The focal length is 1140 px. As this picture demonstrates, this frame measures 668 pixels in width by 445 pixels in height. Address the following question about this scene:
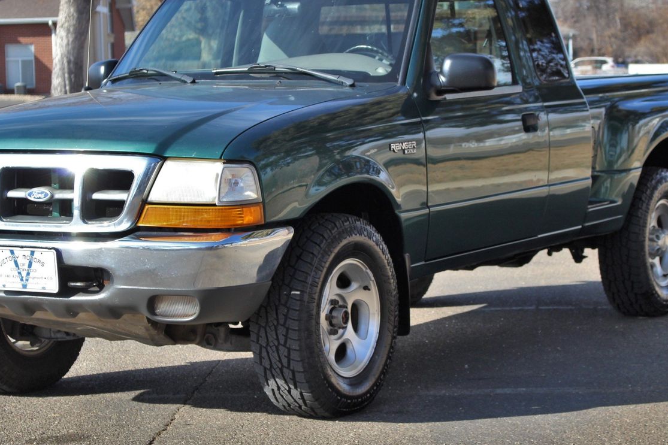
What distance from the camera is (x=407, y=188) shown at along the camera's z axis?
202 inches

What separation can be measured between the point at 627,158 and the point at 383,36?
2.09 m

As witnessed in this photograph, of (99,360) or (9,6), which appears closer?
(99,360)

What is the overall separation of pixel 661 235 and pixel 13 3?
156 ft

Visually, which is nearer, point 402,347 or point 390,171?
point 390,171

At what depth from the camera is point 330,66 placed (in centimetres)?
543

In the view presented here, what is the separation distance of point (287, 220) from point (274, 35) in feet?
5.12

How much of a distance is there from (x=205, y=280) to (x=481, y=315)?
344 cm

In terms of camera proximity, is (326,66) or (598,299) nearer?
(326,66)

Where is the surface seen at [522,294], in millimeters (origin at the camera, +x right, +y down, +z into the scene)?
(1313, 506, 8026)

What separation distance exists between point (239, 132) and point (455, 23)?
6.49ft

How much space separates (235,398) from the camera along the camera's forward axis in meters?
5.22

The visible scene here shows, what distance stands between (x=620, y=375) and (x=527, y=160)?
3.90 feet

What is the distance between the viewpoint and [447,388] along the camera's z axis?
5.41 metres

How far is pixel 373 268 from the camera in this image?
194 inches

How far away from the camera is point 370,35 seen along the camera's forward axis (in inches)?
218

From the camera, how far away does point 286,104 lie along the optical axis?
473 cm

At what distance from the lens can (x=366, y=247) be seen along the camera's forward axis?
484 cm

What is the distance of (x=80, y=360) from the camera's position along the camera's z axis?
19.8ft

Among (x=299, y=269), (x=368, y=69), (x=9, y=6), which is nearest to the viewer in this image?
(x=299, y=269)

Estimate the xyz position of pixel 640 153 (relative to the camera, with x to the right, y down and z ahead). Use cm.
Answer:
(186, -42, 698)

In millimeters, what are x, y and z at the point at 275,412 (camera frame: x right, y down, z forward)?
(-257, 830, 4994)

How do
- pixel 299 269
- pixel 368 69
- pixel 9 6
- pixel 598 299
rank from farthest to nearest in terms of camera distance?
pixel 9 6 > pixel 598 299 > pixel 368 69 > pixel 299 269
